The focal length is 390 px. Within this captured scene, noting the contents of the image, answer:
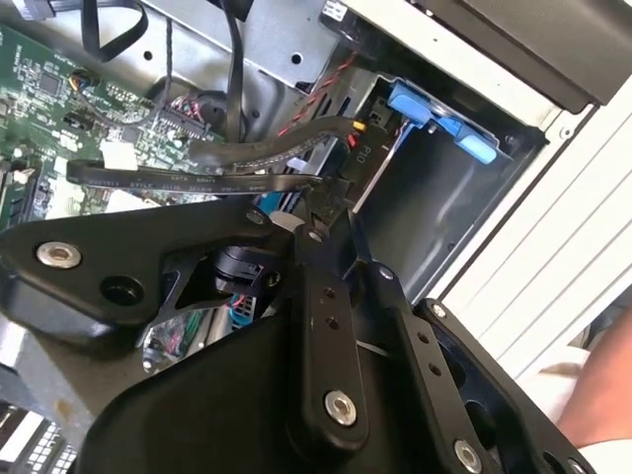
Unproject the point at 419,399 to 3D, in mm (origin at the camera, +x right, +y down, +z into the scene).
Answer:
(19, 31, 73)

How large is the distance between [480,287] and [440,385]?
0.34m

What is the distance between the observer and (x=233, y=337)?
78mm

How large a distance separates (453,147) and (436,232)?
52 millimetres

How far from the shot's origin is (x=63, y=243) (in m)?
0.07

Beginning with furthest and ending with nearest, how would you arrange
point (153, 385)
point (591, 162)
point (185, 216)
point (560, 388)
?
point (560, 388), point (591, 162), point (185, 216), point (153, 385)

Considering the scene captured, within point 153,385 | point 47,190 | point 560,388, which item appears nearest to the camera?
point 153,385

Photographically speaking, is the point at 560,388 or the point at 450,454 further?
the point at 560,388

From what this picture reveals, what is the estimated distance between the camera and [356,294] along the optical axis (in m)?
0.12

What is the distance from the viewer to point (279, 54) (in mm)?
190

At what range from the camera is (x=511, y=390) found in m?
0.09

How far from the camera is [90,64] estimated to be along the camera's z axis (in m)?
0.27

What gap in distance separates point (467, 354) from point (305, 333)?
0.05 metres

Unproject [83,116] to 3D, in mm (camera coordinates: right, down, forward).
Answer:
(-163, -84, 271)

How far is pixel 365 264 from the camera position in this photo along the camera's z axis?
0.12 m

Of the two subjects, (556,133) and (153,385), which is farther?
(556,133)

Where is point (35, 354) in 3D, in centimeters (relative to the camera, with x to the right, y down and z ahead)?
(-4.6, 1.9, 6.4)

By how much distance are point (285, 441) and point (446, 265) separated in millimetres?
129

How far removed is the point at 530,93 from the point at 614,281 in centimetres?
35.7

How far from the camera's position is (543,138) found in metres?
0.14

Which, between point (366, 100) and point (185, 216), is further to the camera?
point (366, 100)

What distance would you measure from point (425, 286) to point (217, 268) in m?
0.11

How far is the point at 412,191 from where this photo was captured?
236 millimetres
